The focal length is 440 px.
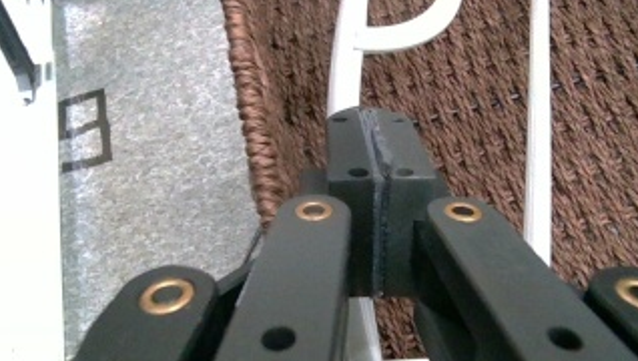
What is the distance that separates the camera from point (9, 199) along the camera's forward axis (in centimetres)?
93.5

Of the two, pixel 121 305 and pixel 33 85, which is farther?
pixel 33 85

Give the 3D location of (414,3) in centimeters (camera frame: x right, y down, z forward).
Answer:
(5.7, -10.7, 25.9)

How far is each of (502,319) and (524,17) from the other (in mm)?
245

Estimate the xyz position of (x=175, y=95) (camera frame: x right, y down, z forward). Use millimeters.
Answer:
(-321, -192, 992)

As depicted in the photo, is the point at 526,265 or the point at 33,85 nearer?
the point at 526,265

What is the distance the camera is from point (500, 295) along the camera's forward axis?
5.9cm

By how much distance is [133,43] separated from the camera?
1.055 meters

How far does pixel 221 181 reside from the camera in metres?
0.906

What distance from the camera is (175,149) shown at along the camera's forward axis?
942 millimetres

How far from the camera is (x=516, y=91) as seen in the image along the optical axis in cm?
23.3

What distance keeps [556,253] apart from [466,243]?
157mm

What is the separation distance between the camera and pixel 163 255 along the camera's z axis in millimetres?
861

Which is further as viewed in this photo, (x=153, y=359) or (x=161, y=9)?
(x=161, y=9)

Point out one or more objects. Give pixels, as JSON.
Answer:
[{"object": "white hanger", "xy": [540, 97]}]

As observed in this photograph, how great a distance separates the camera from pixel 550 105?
0.227 m

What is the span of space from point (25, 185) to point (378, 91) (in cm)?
96.7

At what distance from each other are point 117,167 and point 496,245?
98.3cm
